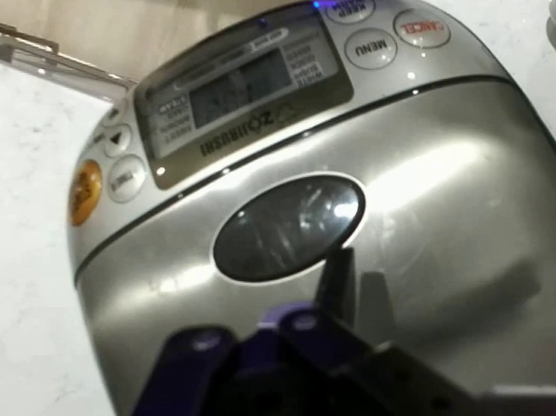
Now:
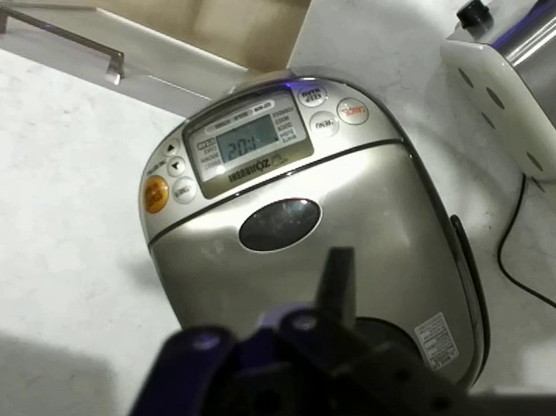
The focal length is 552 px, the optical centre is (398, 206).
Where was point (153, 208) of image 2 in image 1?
[78, 216]
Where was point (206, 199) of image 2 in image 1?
[161, 190]
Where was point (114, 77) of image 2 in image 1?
hidden
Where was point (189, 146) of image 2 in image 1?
[143, 109]
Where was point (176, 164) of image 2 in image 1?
[117, 137]
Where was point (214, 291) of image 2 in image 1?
hidden
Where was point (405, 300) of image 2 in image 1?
[543, 382]
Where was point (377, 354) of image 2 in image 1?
on the gripper
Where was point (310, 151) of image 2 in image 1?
[346, 94]
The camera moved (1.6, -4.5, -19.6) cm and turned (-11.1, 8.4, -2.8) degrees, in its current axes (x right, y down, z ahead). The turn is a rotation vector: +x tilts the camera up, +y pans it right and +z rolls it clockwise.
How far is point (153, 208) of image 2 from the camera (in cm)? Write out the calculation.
Same point in image 1: (78, 216)
Lens distortion: small
Corrected for the turn = (78, 216) rotated by (11.1, -8.4, 2.8) degrees = (-46, 83)
Shift in x = -46 - 153 = -199 px
Pixels from centre = -46 - 398 = -444 px
Depth = (focal length * move right - pixels from centre * move ahead) / shift = (552 * 1.6 - (-444) * (-19.6)) / (-199) = (883.2 - 8702.4) / (-199) = -7819.2 / (-199) = 39.3 cm
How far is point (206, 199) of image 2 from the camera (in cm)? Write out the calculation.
Same point in image 1: (161, 190)
Lens distortion: small
Corrected for the turn = (161, 190) rotated by (11.1, -8.4, 2.8) degrees = (53, 60)
Shift in x = 53 - 206 = -153 px
Pixels from centre = 53 - 398 = -345 px
Depth = (focal length * move right - pixels from centre * move ahead) / shift = (552 * 1.6 - (-345) * (-19.6)) / (-153) = (883.2 - 6762) / (-153) = -5878.8 / (-153) = 38.4 cm
